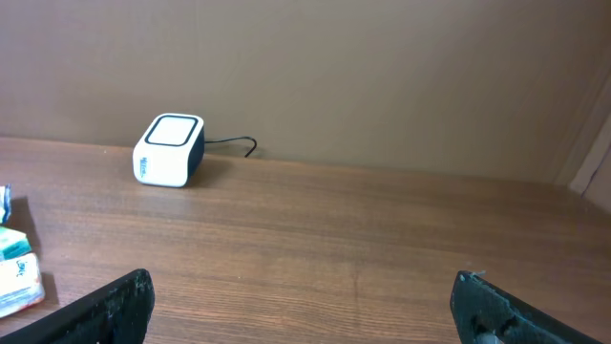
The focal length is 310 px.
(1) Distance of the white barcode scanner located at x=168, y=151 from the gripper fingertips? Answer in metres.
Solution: ~0.450 m.
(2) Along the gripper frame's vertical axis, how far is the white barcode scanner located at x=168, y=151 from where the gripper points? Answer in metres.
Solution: 0.103 m down.
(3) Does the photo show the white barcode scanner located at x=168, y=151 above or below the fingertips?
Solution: Above.
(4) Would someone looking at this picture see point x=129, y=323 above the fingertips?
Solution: No.
